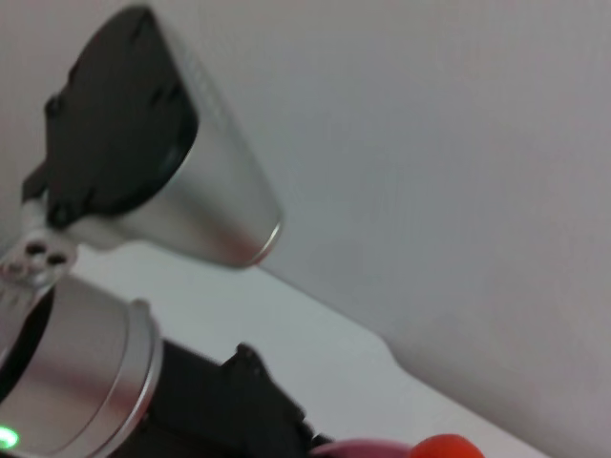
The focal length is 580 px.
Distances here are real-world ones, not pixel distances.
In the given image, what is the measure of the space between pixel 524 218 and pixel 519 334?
103 millimetres

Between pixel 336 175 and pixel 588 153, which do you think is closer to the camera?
pixel 588 153

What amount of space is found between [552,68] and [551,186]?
7.9 centimetres

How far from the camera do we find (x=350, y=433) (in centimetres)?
47.2

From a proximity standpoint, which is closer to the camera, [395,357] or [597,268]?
[597,268]

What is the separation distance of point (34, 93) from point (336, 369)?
53.9cm

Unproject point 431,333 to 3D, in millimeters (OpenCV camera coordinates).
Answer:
(110, 95, 533)

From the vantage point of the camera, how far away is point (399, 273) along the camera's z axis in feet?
1.733

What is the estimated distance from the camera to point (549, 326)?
0.444 meters

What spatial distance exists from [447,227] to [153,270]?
0.364 meters

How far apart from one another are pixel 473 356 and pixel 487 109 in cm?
22.2

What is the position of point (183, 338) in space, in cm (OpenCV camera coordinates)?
(-12.8, 10.7, 57.7)

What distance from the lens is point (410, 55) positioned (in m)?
0.429

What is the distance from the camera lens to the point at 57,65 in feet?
2.267

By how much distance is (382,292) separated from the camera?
55.4 centimetres

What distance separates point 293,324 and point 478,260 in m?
0.211

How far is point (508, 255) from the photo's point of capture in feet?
1.451

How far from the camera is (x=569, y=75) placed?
360 millimetres

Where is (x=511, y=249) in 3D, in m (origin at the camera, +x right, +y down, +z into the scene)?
(0.150, 0.014, 0.439)

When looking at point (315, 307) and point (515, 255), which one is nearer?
point (515, 255)

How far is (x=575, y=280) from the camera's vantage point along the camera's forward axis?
413 mm
